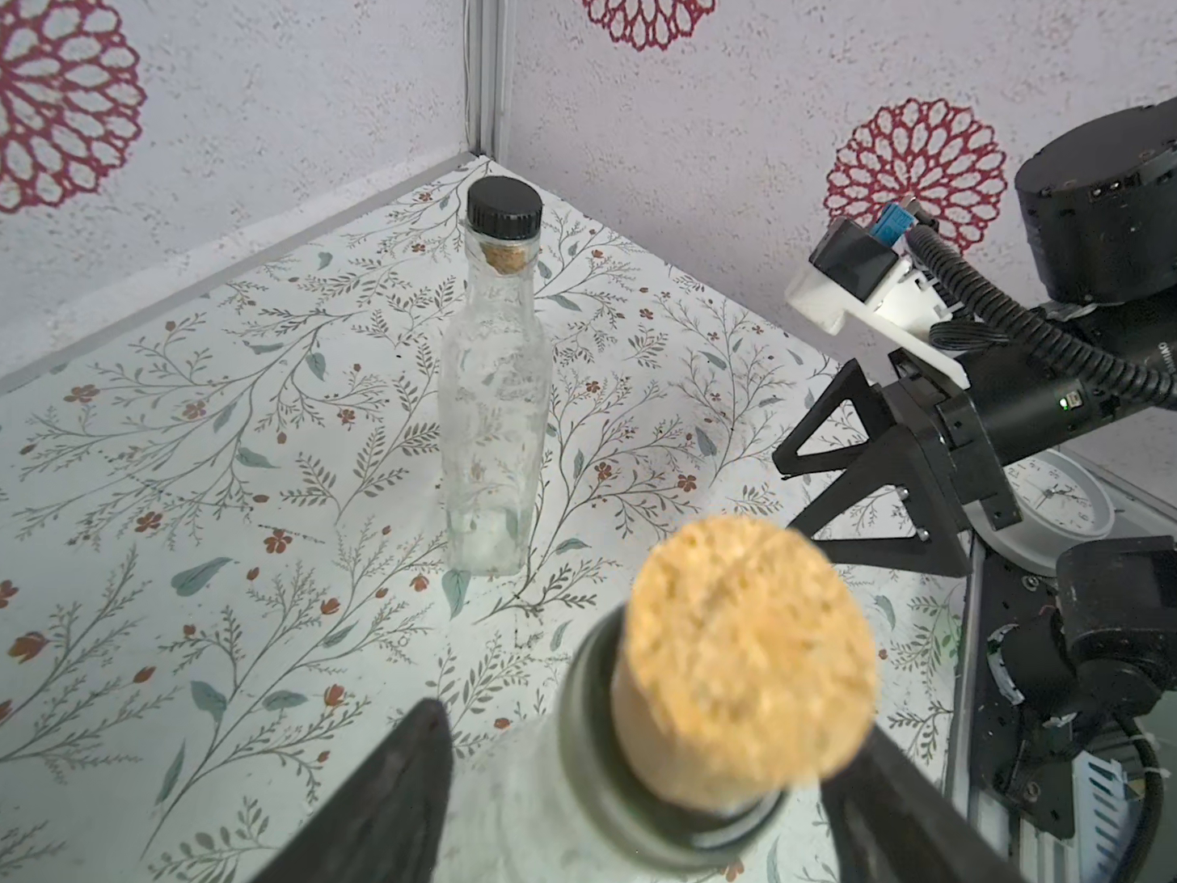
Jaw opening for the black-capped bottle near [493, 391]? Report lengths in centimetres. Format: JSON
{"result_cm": 5.0}
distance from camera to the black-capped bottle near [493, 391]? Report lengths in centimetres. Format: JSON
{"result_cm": 25.5}
